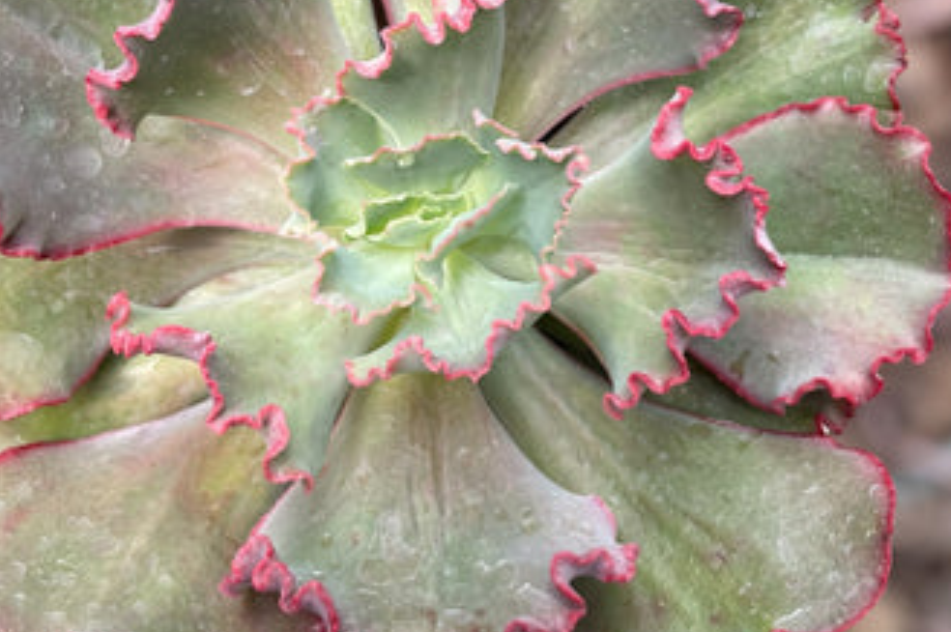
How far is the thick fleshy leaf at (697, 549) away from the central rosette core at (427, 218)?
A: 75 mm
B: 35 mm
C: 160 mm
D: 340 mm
A: 75 mm

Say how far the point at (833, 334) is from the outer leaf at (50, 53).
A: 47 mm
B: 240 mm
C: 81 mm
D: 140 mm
D: 140 mm

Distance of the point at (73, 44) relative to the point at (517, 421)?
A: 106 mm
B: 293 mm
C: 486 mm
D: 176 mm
A: 106 mm

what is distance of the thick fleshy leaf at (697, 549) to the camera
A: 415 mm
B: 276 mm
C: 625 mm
A: 415 mm

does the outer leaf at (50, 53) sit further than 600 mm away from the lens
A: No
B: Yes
A: No

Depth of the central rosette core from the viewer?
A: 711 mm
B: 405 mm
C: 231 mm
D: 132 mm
B: 405 mm

